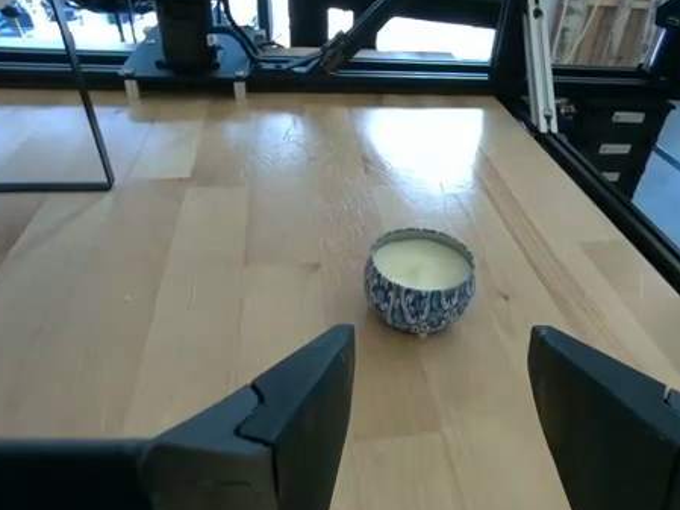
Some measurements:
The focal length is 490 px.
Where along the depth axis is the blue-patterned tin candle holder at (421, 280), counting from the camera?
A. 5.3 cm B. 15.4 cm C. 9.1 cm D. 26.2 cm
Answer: D.
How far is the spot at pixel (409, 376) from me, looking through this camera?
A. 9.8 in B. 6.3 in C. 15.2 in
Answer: A.
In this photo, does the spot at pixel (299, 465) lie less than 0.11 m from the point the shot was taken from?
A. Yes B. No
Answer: A.
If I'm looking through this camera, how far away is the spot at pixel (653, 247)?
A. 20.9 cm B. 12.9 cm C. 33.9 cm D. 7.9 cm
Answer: C.
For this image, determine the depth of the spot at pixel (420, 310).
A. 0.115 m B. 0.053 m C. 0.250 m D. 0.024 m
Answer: C.
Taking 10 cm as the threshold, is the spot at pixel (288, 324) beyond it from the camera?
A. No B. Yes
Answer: B.
